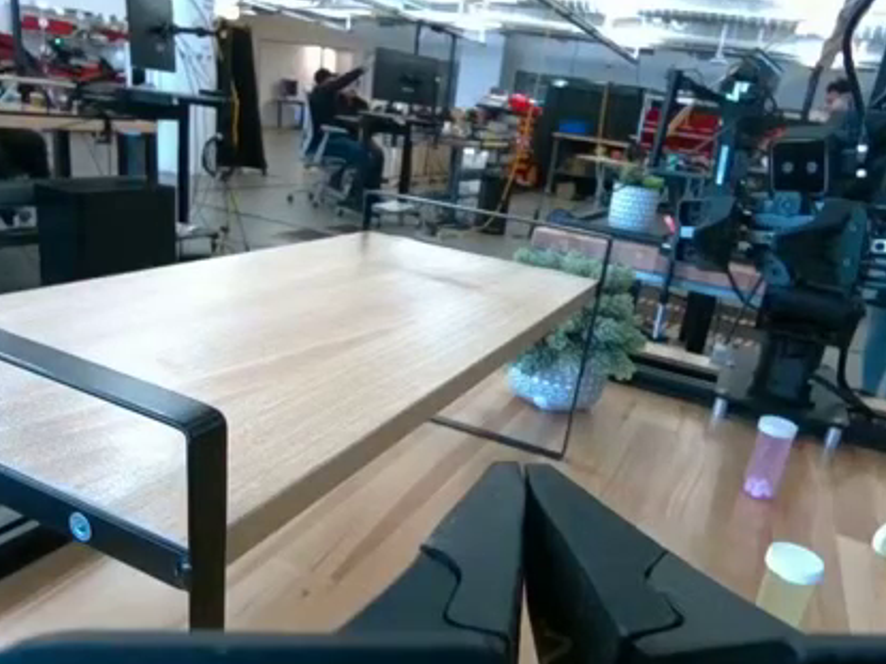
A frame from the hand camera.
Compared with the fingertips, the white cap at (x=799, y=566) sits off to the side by 153 millimeters right.
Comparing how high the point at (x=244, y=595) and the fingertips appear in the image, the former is lower.
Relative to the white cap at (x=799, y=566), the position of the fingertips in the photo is higher.
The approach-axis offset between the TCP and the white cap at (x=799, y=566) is 193 millimeters.
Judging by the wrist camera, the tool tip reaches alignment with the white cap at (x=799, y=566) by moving down.
